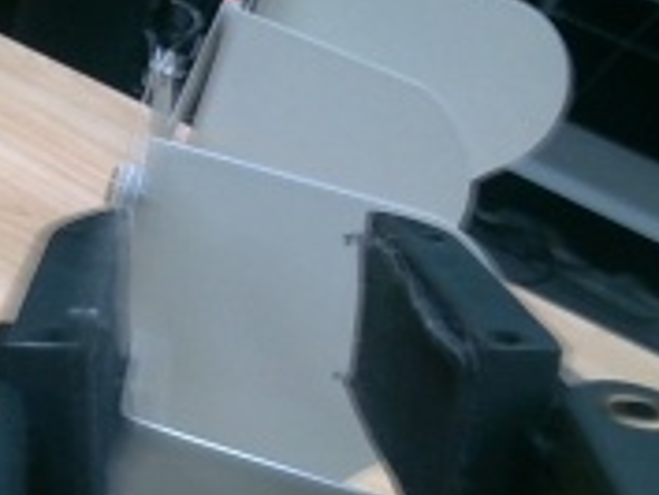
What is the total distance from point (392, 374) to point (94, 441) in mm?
35

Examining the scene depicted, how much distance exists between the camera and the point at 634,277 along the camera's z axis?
6.946ft

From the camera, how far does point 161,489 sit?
0.091m

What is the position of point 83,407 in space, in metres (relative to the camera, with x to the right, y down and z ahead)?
(-0.023, 0.015, 0.072)

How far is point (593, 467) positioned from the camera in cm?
6.8

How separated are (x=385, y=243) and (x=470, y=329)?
23 mm

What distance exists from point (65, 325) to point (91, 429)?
1.0cm

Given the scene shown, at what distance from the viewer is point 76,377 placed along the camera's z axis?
2.81 inches

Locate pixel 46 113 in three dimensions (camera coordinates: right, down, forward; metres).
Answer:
(-0.176, -0.084, 0.483)

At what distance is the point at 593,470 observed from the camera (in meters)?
0.068

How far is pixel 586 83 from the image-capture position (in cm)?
189.4

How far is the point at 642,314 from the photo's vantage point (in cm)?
202.9

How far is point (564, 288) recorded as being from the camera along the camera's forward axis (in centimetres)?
200.0

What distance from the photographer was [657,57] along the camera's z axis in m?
1.813

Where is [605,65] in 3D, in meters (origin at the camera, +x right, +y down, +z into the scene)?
(0.572, -0.390, 1.867)
